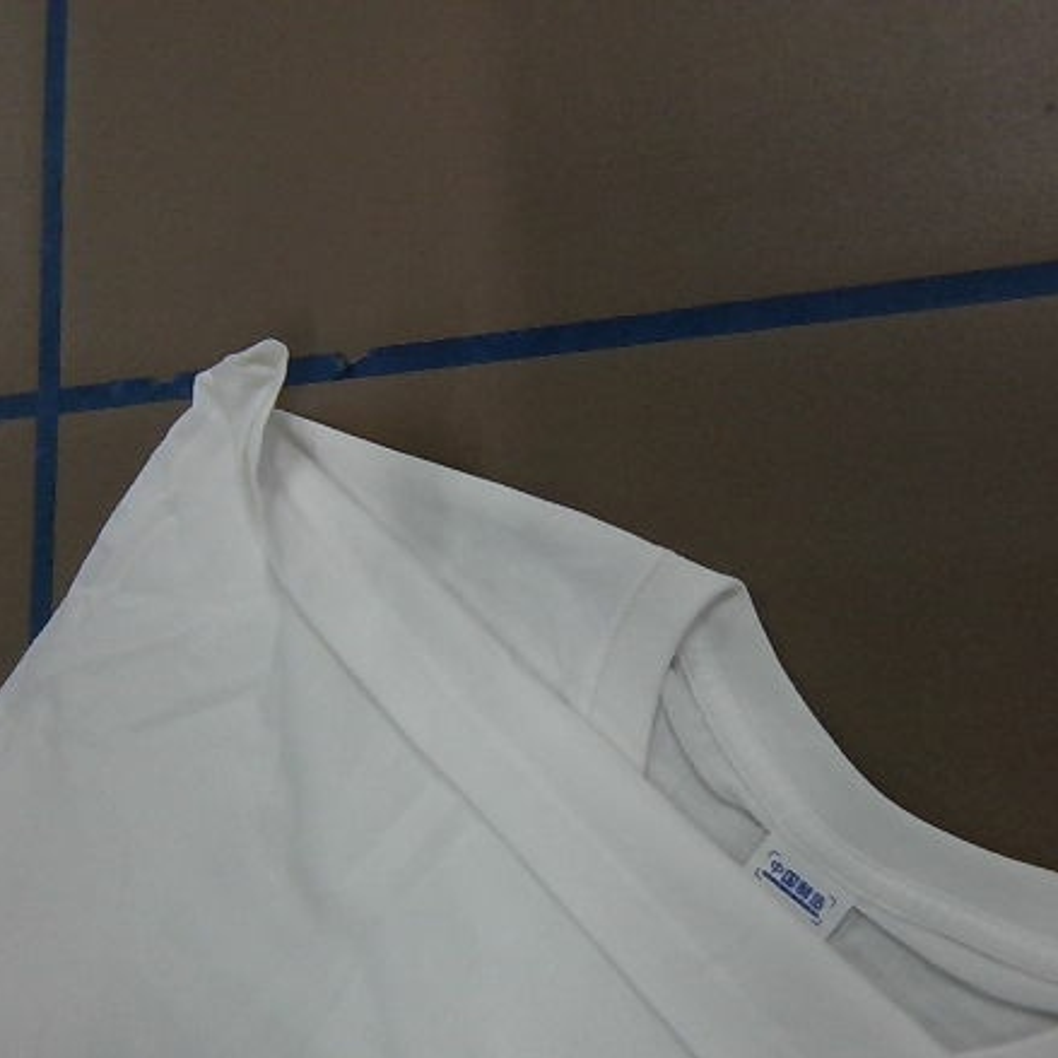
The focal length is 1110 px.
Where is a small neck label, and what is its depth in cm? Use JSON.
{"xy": [777, 866], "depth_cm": 32.2}
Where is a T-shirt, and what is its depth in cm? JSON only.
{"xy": [401, 813], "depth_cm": 35.4}
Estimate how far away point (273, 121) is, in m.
0.40
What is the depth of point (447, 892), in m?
0.35
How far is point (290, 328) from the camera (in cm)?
39.3
